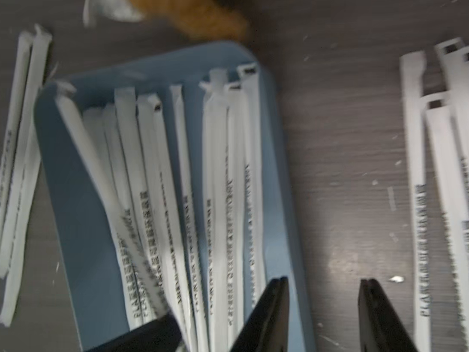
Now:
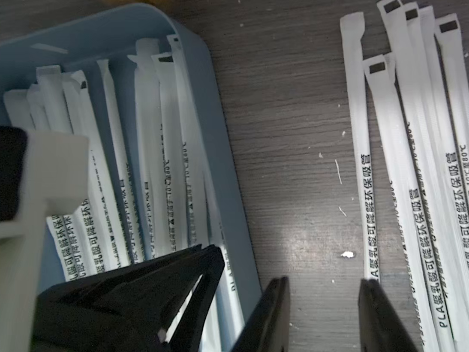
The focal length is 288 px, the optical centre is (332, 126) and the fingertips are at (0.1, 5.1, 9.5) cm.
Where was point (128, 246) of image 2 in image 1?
[186, 259]
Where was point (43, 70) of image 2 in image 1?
[120, 92]
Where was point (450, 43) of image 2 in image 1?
out of view
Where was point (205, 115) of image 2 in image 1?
[269, 141]
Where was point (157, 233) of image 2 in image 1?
[216, 247]
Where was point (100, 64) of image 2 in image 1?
[172, 88]
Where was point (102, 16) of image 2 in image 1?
[190, 52]
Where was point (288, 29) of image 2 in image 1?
[350, 64]
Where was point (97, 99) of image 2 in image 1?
[168, 121]
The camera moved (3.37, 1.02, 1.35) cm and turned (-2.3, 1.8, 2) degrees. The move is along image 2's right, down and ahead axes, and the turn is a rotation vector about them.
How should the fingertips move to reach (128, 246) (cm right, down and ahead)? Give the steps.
Match in image 1: (186, 259)
Lens distortion: small
Corrected for the turn = (186, 259) rotated by (2.3, -1.8, -2) degrees = (182, 252)
Parallax in x = 182 - 128 = 54 px
Pixels from centre = 182 - 332 = -150 px
Depth = (focal length · move right - pixels from centre · move ahead) / parallax = (288 · 3.37 - (-150) · 1.35) / 54 = (970.56 - (-202.5)) / 54 = 1173.06 / 54 = 21.7 cm
Right of the camera ≈ -15.4 cm
Down from the camera ≈ 8.4 cm
From the fingertips = (right, down, depth) - fingertips = (-15.4, 8.4, 21.7) - (0.1, 5.1, 9.5) = (-15.5, 3.3, 12.2) cm
Between the fingers? no
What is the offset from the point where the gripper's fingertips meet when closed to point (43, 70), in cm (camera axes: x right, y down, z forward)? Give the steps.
Match in image 1: (120, 92)
Lens distortion: small
Corrected for the turn = (120, 92) rotated by (2.3, -1.8, -2) degrees = (103, 87)
Parallax in x = 103 - 43 = 60 px
Pixels from centre = 103 - 332 = -229 px
Depth = (focal length · move right - pixels from centre · move ahead) / parallax = (288 · 3.37 - (-229) · 1.35) / 60 = (970.56 - (-309.15)) / 60 = 1279.71 / 60 = 21.3 cm
Right of the camera ≈ -21.5 cm
Down from the camera ≈ -3.9 cm
From the fingertips = (right, down, depth) - fingertips = (-21.5, -3.9, 21.3) - (0.1, 5.1, 9.5) = (-21.6, -9.0, 11.8) cm
Between the fingers? no
